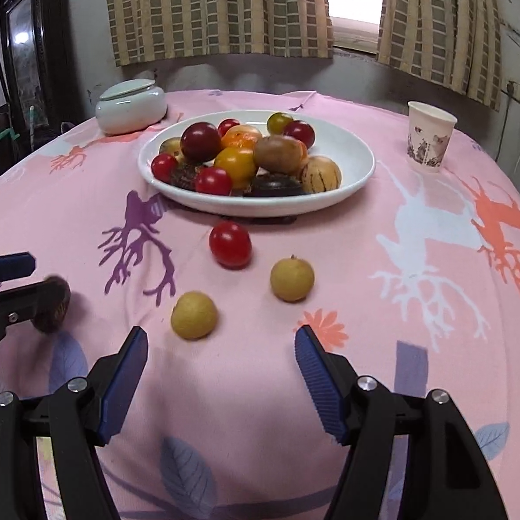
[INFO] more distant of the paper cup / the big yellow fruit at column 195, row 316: The paper cup
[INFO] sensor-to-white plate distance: 29 centimetres
